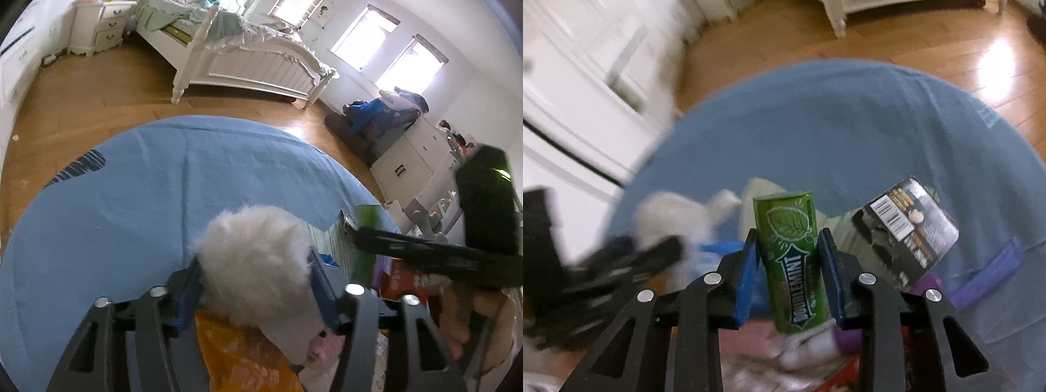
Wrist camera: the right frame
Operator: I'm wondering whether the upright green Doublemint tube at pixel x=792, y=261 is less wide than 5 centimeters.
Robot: Yes.
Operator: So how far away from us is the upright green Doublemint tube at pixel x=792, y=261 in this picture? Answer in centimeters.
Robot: 10.4 centimeters.
